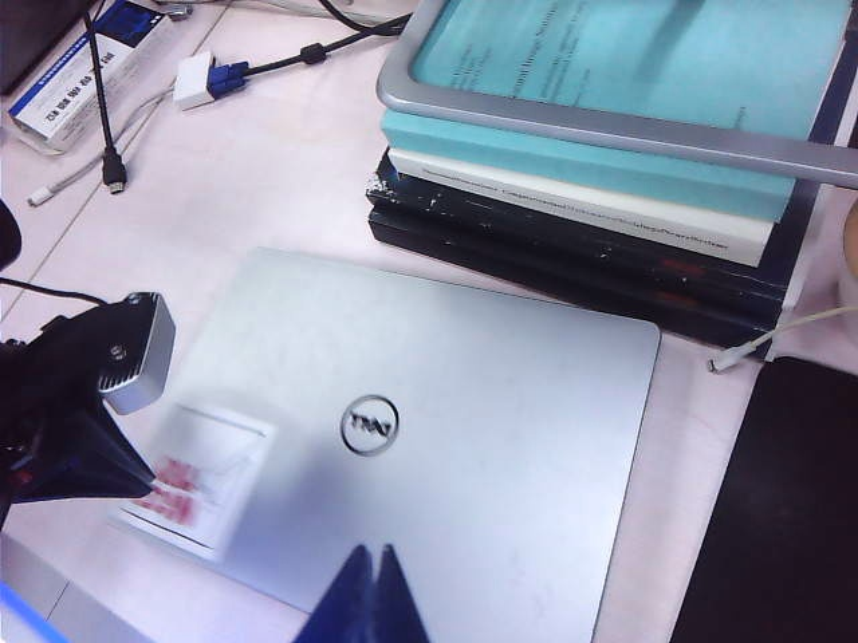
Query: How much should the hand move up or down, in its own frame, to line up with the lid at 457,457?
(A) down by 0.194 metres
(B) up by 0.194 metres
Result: (A) down by 0.194 metres
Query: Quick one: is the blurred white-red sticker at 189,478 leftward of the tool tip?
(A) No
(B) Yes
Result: (B) Yes
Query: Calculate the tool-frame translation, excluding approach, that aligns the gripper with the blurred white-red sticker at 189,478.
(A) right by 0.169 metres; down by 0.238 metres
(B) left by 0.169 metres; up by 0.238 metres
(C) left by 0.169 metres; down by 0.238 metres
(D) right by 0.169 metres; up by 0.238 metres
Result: (C) left by 0.169 metres; down by 0.238 metres
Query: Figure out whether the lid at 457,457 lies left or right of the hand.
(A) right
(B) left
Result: (A) right
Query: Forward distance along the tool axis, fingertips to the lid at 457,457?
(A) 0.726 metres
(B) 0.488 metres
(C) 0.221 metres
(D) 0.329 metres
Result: (C) 0.221 metres
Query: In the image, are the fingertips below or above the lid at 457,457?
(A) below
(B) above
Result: (A) below
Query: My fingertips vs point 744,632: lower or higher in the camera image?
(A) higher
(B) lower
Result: (A) higher
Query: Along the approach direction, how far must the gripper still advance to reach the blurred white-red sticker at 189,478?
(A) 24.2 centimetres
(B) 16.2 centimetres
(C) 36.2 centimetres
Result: (A) 24.2 centimetres
